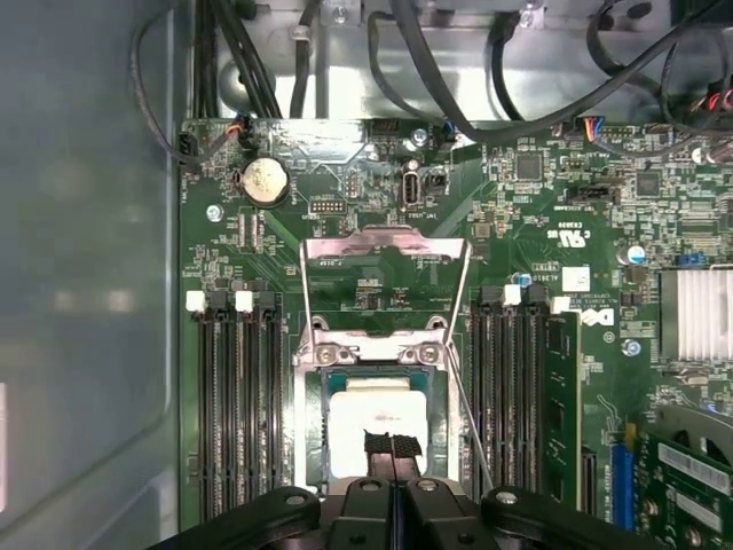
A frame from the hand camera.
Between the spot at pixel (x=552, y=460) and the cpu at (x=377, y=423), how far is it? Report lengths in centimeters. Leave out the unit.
8.1
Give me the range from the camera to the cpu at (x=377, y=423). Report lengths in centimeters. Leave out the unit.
19.7
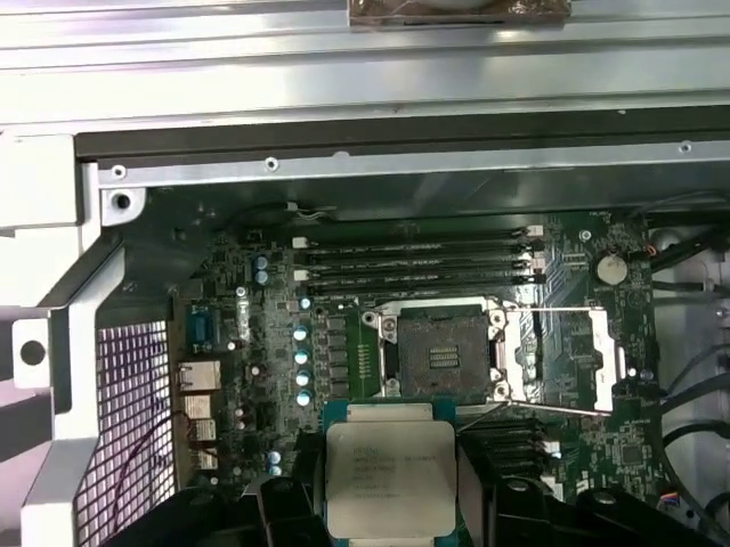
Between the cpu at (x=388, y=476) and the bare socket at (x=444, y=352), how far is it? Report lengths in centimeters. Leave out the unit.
15.2
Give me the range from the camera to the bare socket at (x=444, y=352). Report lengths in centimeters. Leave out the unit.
29.4
